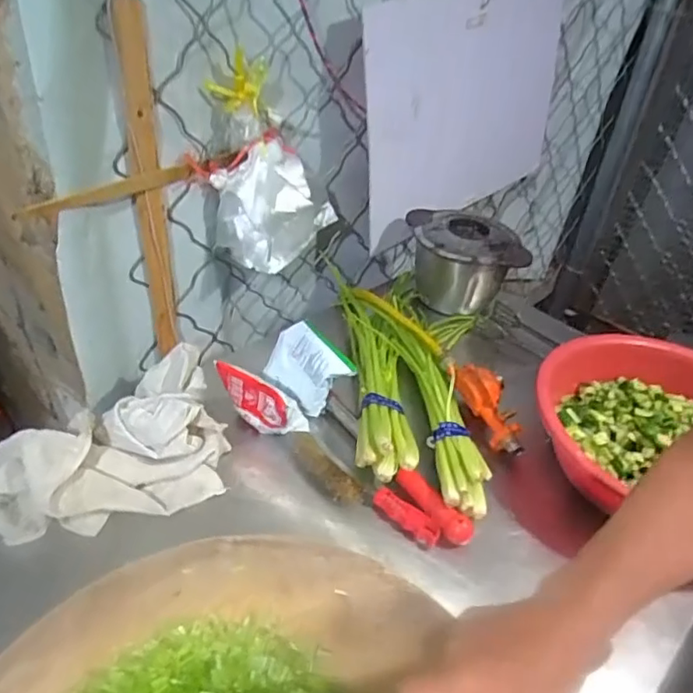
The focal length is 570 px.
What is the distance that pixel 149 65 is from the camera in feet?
2.492

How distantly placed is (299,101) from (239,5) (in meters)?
0.187

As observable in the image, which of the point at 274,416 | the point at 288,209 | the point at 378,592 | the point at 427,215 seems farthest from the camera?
the point at 427,215

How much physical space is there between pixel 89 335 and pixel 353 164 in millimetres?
552

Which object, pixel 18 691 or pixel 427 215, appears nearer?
pixel 18 691

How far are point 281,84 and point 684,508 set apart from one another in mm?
867

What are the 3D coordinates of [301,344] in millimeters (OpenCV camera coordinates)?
(-62, -3, 787)

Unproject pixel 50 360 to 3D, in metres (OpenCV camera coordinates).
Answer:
(-0.516, 0.024, 0.994)

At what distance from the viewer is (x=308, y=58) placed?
2.932 ft

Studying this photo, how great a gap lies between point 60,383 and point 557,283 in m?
1.452

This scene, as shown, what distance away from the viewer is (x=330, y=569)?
1.809ft

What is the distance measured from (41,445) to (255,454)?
0.250 metres

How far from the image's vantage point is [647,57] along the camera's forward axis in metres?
1.284

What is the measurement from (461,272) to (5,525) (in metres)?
0.740

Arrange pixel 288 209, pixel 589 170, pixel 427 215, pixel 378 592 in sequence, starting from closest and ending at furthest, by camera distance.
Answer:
pixel 378 592, pixel 288 209, pixel 427 215, pixel 589 170

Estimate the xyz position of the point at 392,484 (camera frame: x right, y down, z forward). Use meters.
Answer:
(0.058, 0.173, 0.715)

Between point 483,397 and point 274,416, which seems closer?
point 274,416

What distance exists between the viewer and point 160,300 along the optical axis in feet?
3.058

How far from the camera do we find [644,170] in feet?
5.089

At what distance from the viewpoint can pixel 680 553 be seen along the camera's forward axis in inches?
14.51

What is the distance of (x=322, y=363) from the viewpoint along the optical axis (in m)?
0.768

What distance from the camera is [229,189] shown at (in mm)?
896

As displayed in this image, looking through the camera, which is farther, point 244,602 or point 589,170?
point 589,170
